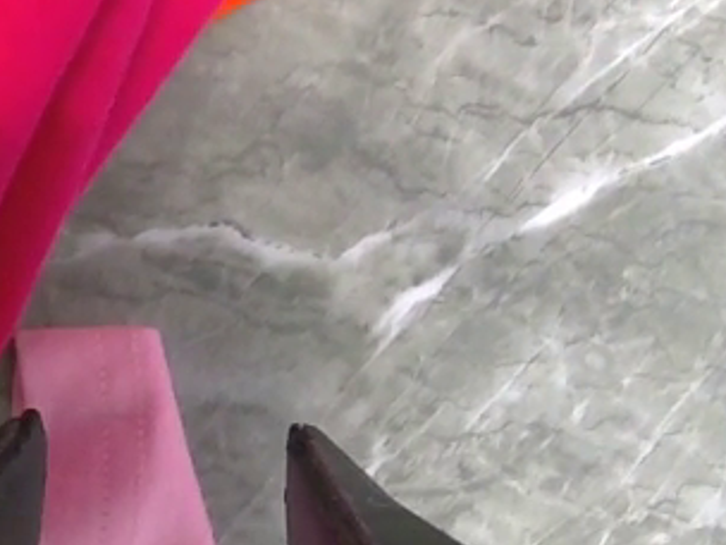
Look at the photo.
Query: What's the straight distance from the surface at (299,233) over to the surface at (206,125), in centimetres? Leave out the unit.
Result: 2.8
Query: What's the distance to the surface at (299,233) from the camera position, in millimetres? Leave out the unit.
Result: 185
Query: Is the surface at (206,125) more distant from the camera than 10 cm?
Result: Yes.
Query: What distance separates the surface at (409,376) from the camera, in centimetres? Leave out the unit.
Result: 19.9
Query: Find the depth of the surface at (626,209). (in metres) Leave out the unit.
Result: 0.216
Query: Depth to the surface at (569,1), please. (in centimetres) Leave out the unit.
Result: 20.4
